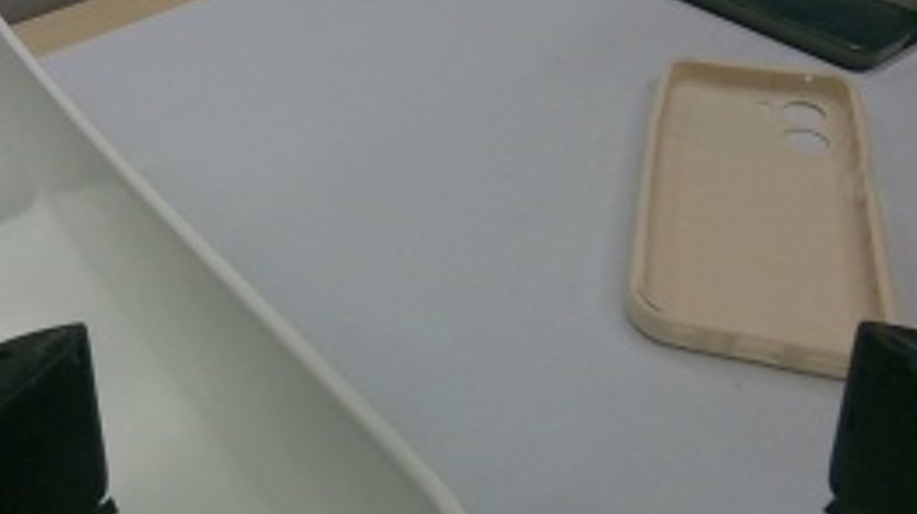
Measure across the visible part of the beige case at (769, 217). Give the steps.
Real size ~ 8.3 cm
Opposite edges: (643, 201), (879, 231)
Size in the image = sqrt((879 - 643)**2 + (231 - 201)**2) = 238 px
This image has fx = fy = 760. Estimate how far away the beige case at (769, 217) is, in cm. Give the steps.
Distance from the camera = focal length * real size / size in the image = 760 * 8.3 / 238 = 26.5 cm
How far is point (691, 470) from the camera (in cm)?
20.9
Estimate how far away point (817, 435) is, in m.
0.216
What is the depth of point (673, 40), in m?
0.379
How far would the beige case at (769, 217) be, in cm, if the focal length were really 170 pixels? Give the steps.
Distance from the camera = focal length * real size / size in the image = 170 * 8.3 / 238 = 5.9 cm
